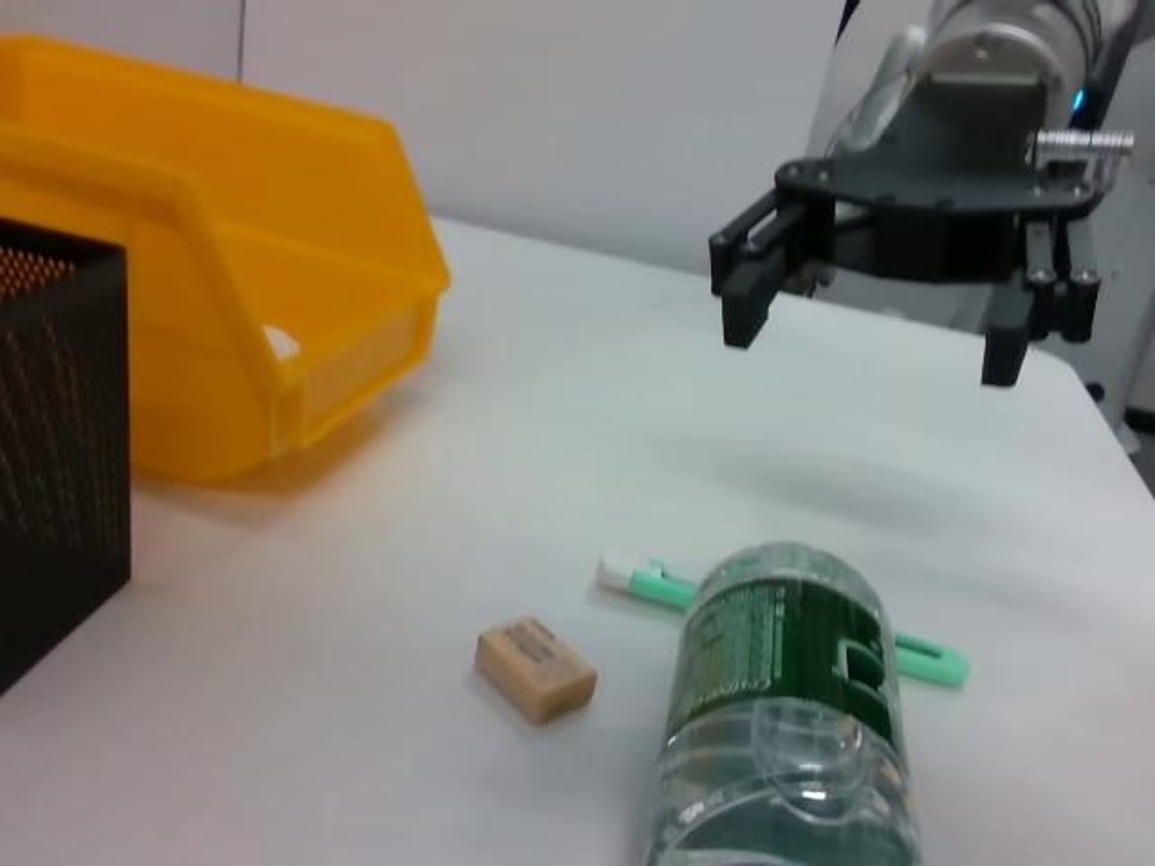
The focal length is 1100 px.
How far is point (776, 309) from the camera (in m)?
0.72
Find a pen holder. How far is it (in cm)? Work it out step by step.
Location: (56, 435)
Endpoints: (65, 235), (65, 637)
Apparent span = 637 - 235 = 402 px
True span: about 11.4 cm
Depth = focal length * true span / apparent span = 1100 * 11.4 / 402 = 31.2 cm
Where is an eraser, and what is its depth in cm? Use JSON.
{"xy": [536, 666], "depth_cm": 32.1}
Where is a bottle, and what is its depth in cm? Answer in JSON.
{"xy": [785, 720], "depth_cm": 24.4}
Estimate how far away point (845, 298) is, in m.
2.42
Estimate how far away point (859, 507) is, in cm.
48.3
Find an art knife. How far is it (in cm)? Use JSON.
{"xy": [639, 578], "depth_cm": 38.2}
